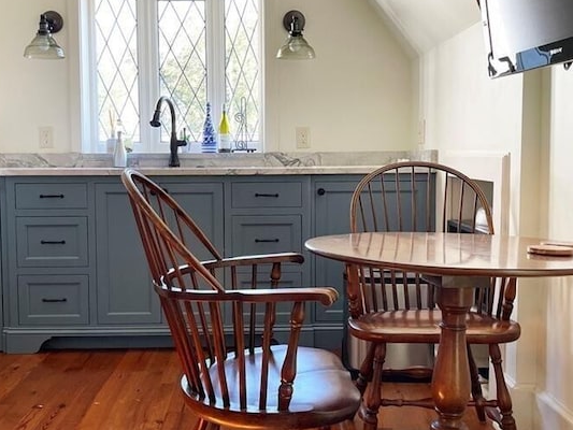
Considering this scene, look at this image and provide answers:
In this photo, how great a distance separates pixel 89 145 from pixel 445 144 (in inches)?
78.1

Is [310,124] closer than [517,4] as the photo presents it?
No

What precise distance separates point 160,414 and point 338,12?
7.68 feet

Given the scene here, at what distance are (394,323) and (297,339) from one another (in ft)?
2.35

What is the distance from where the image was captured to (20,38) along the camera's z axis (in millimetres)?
3417

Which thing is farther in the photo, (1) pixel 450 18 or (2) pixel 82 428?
(1) pixel 450 18

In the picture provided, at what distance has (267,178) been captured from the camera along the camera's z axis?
3026 mm

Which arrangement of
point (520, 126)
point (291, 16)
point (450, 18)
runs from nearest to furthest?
point (520, 126), point (450, 18), point (291, 16)

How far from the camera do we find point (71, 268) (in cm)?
303

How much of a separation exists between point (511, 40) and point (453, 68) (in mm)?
1070

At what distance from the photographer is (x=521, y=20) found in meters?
1.71

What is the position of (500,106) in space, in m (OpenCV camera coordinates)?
(0.78, -0.39, 2.29)

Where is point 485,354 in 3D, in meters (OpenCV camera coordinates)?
(0.82, 0.58, 2.62)

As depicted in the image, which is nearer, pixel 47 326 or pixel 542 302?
pixel 542 302

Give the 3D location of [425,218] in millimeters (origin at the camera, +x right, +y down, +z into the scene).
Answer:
(694, 19, 3144)

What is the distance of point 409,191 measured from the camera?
310cm

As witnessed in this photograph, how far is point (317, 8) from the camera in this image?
3478 mm

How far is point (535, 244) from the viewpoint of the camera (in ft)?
5.19

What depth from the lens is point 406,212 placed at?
3.15 meters

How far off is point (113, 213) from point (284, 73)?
1250mm

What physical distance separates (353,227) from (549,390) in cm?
83

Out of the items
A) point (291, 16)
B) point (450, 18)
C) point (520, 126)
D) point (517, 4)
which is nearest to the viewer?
point (517, 4)

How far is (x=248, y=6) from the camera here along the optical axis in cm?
366
